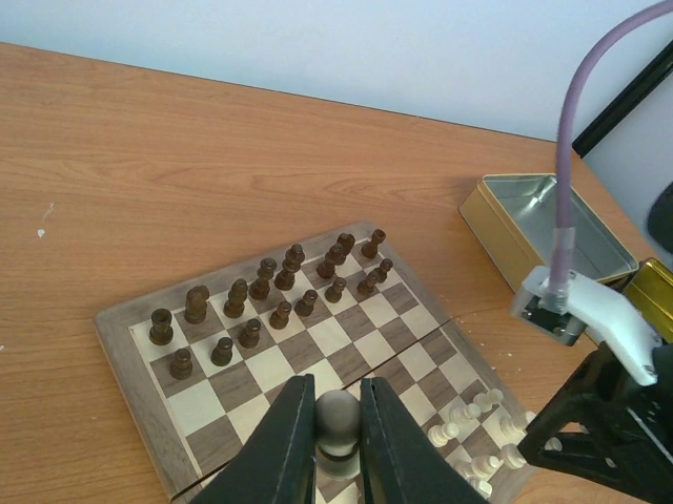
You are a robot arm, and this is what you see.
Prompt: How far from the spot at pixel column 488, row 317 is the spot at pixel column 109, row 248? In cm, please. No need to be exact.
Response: 40 centimeters.

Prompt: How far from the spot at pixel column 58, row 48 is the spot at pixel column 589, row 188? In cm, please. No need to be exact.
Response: 88 centimeters.

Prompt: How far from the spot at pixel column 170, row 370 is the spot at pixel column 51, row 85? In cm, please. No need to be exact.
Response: 38 centimeters.

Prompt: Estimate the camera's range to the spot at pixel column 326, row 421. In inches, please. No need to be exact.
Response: 3 inches.

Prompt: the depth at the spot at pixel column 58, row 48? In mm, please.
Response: 521 millimeters.

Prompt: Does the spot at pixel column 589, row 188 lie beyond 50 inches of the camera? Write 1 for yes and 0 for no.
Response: 0

